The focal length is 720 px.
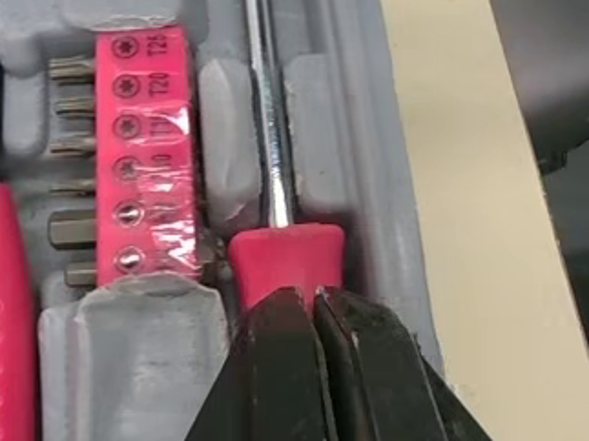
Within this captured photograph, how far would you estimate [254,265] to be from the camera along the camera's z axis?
0.360 feet

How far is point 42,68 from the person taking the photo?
4.97 inches

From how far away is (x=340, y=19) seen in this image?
131 mm

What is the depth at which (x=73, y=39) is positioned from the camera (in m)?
0.12

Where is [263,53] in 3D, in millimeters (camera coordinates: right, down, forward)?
(-6, -30, 131)

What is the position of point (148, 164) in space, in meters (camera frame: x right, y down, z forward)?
(-0.024, -0.009, 0.116)

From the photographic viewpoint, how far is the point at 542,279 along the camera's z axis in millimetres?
137

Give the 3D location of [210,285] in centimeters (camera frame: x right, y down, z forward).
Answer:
(-1.4, 1.1, 11.5)

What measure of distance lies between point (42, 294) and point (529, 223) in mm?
90

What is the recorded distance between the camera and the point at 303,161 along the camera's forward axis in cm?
12.3

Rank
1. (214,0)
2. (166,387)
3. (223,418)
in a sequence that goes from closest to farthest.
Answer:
1. (223,418)
2. (166,387)
3. (214,0)

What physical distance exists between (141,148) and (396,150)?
0.04 metres

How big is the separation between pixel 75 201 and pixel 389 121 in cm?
5.5

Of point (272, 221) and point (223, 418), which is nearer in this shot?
point (223, 418)

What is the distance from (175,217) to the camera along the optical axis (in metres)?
0.11

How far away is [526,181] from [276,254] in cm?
6.0

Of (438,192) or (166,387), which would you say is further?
(438,192)

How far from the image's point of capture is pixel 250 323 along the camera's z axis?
0.09 metres

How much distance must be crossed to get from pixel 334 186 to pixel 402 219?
1.3 centimetres

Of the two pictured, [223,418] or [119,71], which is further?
[119,71]

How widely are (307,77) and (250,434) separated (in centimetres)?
7.8

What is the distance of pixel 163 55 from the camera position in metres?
0.12

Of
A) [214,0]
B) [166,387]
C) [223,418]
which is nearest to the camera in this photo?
[223,418]
